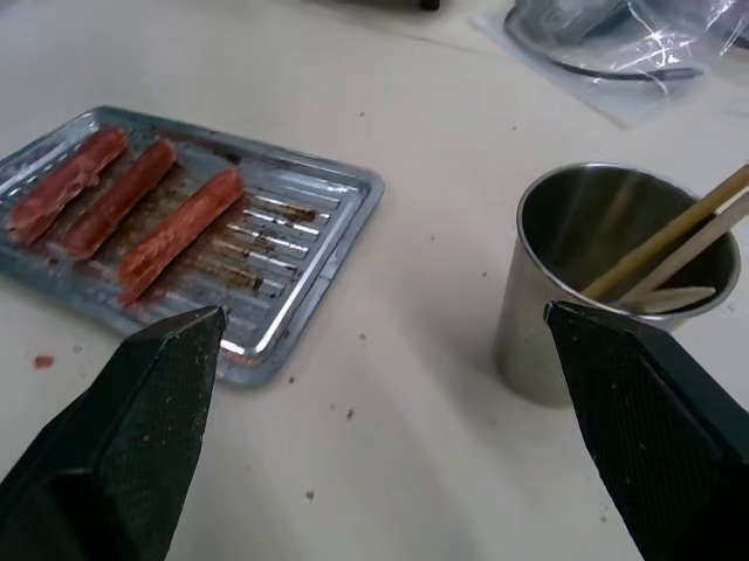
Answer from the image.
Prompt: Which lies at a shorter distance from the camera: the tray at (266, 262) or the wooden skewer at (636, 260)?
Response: wooden skewer

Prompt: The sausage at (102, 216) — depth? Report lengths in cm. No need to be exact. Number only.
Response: 25

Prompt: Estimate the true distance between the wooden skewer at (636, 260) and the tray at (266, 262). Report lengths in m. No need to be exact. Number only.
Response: 0.17

